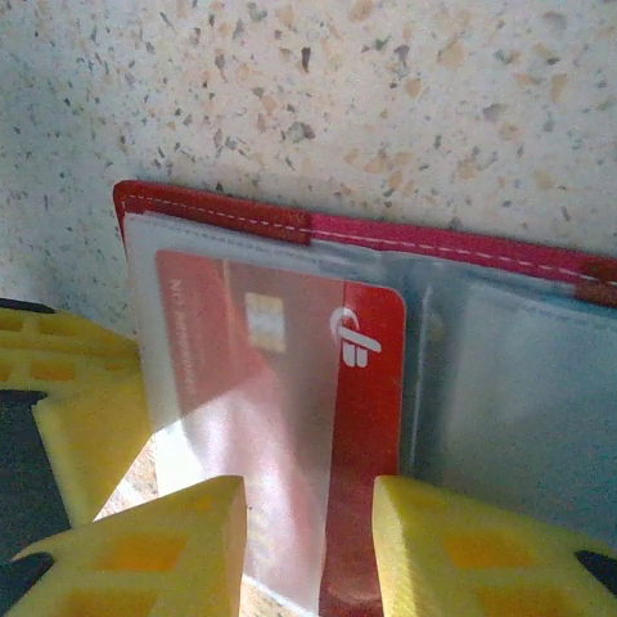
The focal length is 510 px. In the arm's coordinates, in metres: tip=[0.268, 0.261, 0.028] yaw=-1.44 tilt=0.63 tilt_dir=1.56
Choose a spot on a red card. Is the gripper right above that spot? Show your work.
Red card: pixel (274, 373)
Spot straight below the gripper: (334, 475)
Error right in the picture ≈ -0.014 m
Error up in the picture ≈ 0.019 m
Picture right, in the arm's axes = (cos(yaw), sin(yaw)) = (cos(-1.44), sin(-1.44)) = (0.130, -0.991)
Picture up, in the arm's axes = (-sin(yaw), cos(yaw)) = (0.991, 0.130)
Move = error right · picture right + error up · picture up = -0.014 · (0.130, -0.991) + 0.019 · (0.991, 0.130) = (0.017, 0.016) m
Goal = tip + move = (0.268, 0.261) + (0.017, 0.016) = (0.285, 0.277) m
Distance to move = √(0.017² + 0.016²) = 0.023 m
Lined up (within 0.02 m)? 0.023 ≥ 0.02, so no
